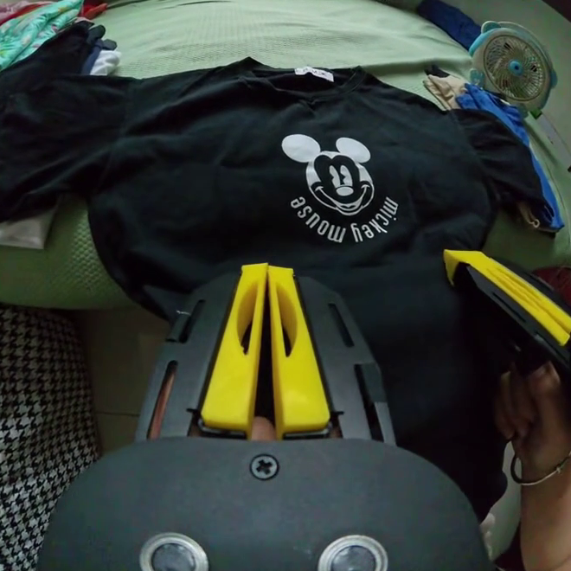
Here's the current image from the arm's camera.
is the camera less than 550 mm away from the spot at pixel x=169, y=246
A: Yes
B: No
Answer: A
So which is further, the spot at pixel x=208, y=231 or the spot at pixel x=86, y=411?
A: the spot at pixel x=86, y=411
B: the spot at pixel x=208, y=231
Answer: A
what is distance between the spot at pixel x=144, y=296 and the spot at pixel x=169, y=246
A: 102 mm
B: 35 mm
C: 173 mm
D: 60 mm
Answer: D
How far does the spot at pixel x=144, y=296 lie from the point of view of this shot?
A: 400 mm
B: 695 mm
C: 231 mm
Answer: C
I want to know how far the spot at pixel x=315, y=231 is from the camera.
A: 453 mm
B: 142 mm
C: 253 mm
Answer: C
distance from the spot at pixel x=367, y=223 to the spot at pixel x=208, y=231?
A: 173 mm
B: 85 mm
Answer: A
